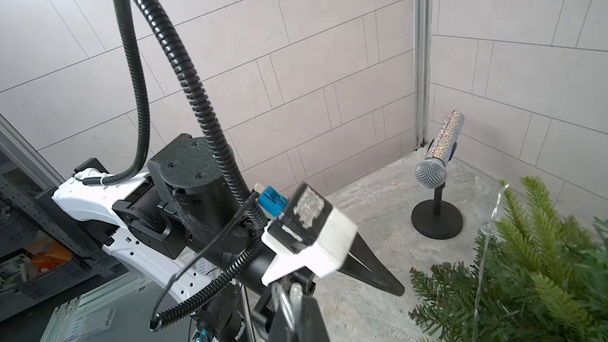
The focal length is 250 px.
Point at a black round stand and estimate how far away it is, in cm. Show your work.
Location: (436, 217)
Edge pixels: (415, 228), (455, 206)
Size in the image = √((455 − 415)² + (228 − 206)²) = 46 px
Actual size ≈ 11.9 cm
Depth = focal length × actual size / size in the image = 250 × 11.9 / 46 = 64.7 cm
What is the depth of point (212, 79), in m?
0.632
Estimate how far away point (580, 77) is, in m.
0.458
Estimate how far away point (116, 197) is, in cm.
26.8
